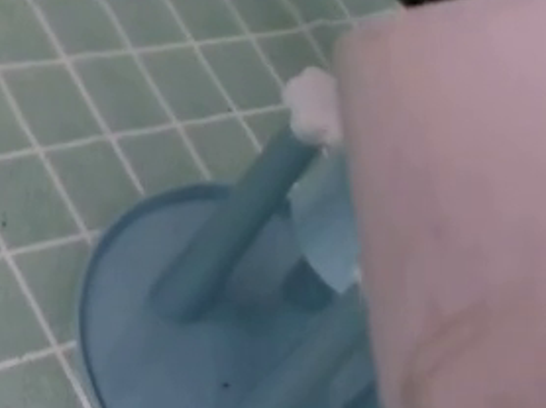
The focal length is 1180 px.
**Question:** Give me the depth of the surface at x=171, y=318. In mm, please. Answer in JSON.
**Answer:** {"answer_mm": 529}

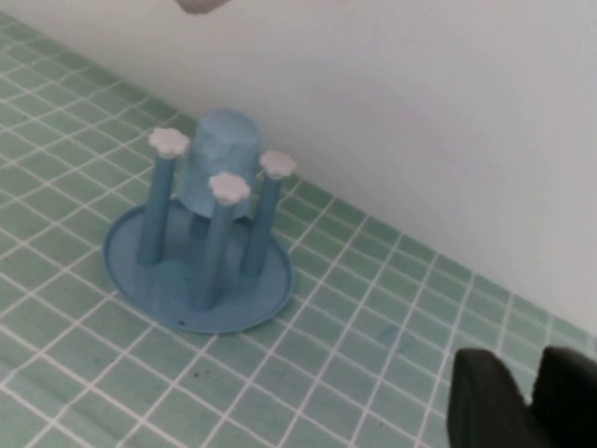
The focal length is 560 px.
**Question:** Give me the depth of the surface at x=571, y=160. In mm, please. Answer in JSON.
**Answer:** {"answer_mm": 575}

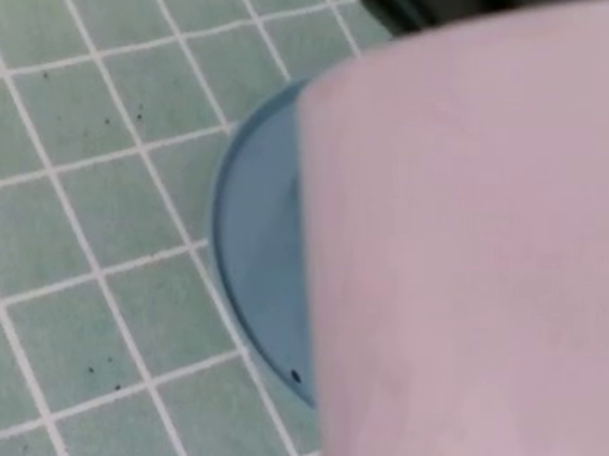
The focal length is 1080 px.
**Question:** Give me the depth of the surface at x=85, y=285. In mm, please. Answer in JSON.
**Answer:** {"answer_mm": 436}

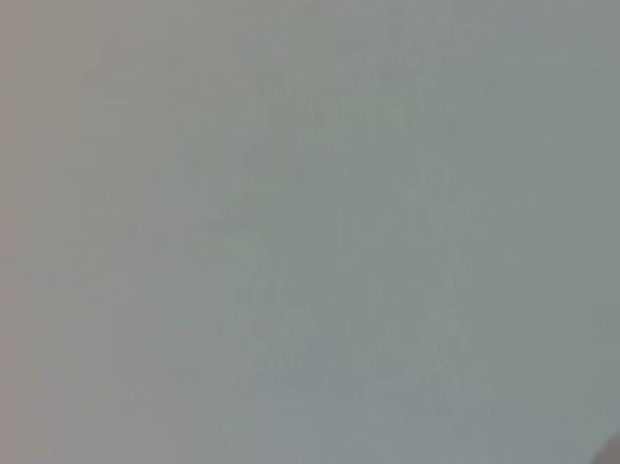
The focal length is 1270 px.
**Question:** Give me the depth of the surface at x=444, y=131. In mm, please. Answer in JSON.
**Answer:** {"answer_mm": 390}

